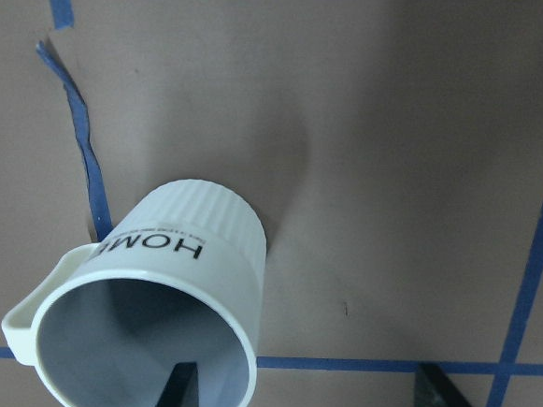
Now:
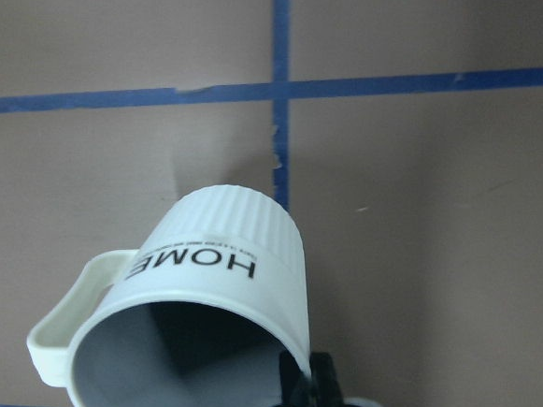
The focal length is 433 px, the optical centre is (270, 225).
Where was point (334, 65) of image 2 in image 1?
out of view
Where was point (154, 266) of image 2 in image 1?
moved
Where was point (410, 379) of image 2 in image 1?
out of view
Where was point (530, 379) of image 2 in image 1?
out of view
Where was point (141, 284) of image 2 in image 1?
moved
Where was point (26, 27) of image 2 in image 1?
out of view
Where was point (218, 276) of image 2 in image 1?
moved
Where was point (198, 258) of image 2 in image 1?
moved
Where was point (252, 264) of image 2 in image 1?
moved
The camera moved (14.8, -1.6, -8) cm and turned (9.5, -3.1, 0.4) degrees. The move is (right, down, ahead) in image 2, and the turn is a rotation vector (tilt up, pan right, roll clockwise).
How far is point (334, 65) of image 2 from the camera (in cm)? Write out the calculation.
Same point in image 1: out of view, so can't triangulate
Depth by eye ≈ 25.0 cm
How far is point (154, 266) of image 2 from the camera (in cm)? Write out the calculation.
Same point in image 1: it moved, so can't triangulate
Depth by eye ≈ 14.7 cm
